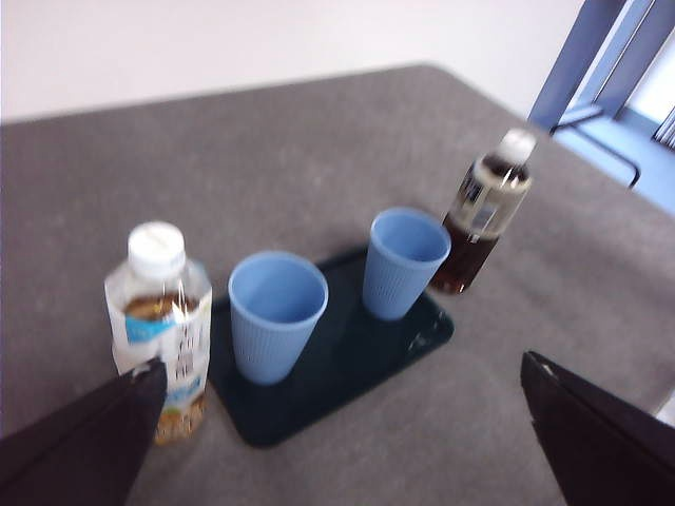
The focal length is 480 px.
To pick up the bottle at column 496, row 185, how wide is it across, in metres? 0.065 m.
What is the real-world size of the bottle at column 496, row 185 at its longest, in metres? 0.215 m.
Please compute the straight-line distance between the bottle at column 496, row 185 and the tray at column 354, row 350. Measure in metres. 0.229 m.
